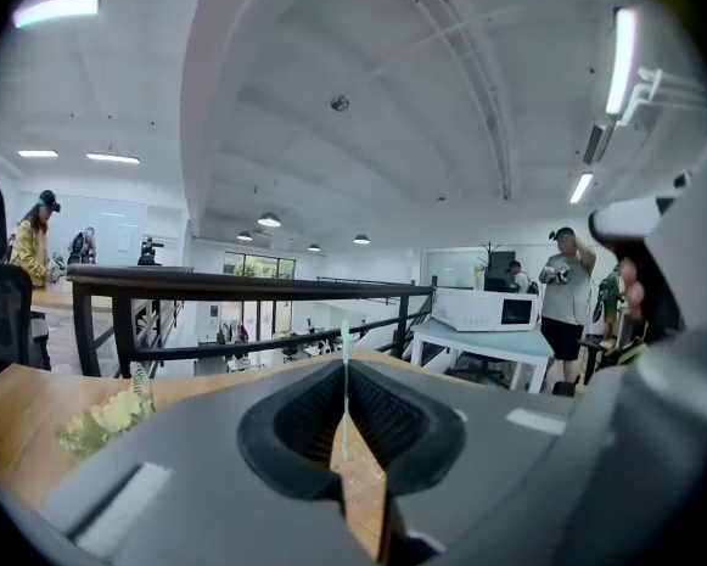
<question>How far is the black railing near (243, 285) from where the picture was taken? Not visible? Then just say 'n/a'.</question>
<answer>Around 0.52 meters.</answer>
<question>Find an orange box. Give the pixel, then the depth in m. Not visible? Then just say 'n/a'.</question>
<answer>n/a</answer>
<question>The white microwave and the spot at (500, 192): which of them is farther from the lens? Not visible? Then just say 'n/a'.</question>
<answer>The spot at (500, 192).</answer>
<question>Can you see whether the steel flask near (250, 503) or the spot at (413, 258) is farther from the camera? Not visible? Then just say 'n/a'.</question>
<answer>n/a</answer>
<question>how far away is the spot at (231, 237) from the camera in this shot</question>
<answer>Around 5.60 meters.</answer>
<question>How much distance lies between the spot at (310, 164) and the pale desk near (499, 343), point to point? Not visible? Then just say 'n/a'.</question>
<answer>Around 4.57 meters.</answer>
